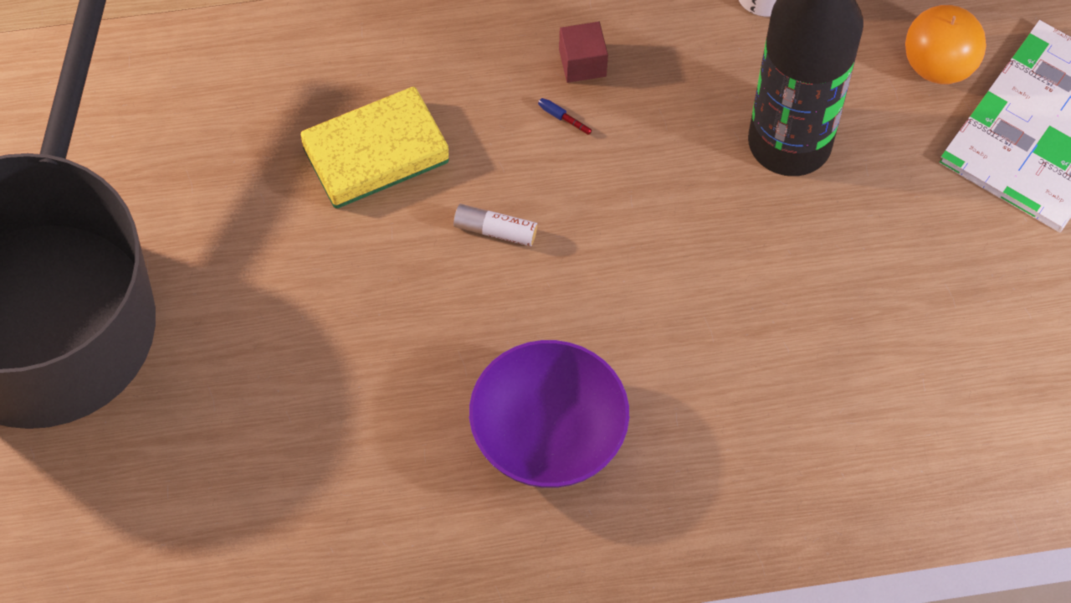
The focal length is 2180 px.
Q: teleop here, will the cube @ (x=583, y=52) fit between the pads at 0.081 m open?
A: Yes.
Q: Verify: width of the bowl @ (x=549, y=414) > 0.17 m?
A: No.
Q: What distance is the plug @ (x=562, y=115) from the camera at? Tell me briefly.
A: Close to 1.9 m.
